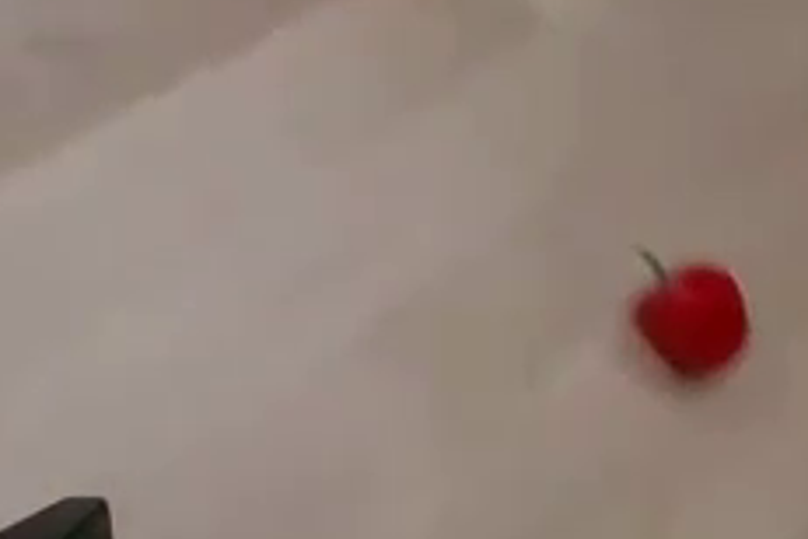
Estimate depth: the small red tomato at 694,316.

35.4 cm

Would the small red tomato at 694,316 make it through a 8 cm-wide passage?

yes

